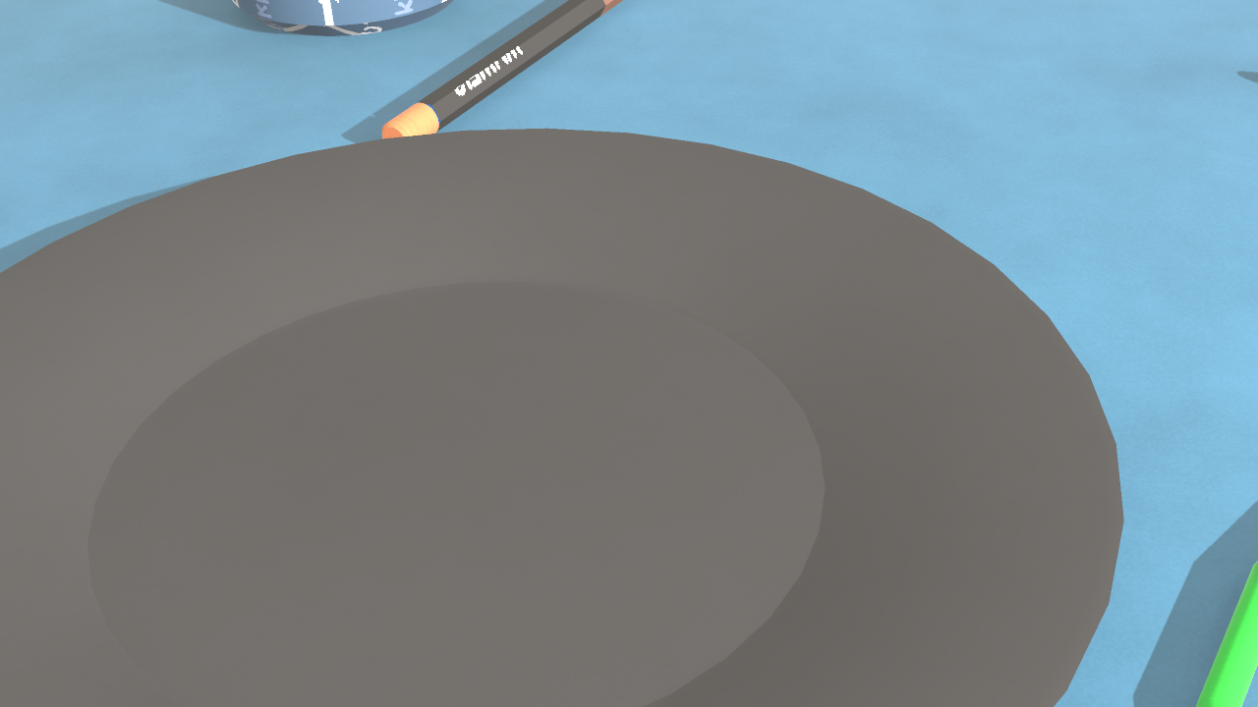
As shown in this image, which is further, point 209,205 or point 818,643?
point 209,205

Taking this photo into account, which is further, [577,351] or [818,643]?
[577,351]

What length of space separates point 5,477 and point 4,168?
152mm

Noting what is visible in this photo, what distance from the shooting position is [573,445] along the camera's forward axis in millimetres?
302

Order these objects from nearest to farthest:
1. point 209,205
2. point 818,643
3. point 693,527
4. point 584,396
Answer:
point 818,643 → point 693,527 → point 584,396 → point 209,205

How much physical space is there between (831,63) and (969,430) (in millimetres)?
190

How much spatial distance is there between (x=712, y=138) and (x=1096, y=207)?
10.1cm

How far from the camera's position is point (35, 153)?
421mm

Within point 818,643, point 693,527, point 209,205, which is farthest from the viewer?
point 209,205

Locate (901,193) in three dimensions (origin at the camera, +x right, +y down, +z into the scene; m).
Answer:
(0.068, -0.040, 0.386)

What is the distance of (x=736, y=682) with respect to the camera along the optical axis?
24.7 cm

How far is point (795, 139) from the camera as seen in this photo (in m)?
0.41

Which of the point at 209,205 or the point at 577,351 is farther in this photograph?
the point at 209,205

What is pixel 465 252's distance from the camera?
0.36 meters

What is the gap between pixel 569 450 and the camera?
30.1cm

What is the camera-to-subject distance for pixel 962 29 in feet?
1.53

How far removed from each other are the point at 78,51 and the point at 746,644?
0.32 meters

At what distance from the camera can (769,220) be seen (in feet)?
1.16

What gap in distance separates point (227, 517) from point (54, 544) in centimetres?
3.0

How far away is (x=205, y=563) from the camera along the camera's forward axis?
0.911 ft

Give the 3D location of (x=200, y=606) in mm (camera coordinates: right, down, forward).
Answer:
(-74, 44, 269)

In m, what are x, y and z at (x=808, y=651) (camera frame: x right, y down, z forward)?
(0.029, 0.048, 0.250)

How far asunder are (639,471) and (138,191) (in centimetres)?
17.9
